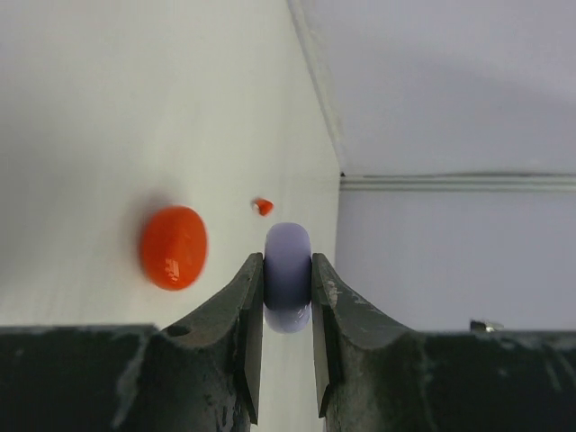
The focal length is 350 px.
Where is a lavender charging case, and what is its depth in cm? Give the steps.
Position in the image: (288, 241)
Endpoints: (288, 222), (288, 333)
Size in pixels = 333 - 222 = 111 px
Real size: about 4.6 cm
Distance from the camera = focal length * real size / size in pixels = 350 * 4.6 / 111 = 14.5 cm
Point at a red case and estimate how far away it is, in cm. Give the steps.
Position in the image: (173, 247)
Endpoints: (173, 206), (173, 290)
Size in pixels = 290 - 206 = 84 px
Real size: about 4.6 cm
Distance from the camera = focal length * real size / size in pixels = 350 * 4.6 / 84 = 19.2 cm
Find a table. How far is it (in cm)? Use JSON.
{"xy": [90, 108], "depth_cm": 15.5}
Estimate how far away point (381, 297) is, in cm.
85.7
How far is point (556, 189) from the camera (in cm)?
81.1
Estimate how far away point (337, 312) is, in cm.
8.7
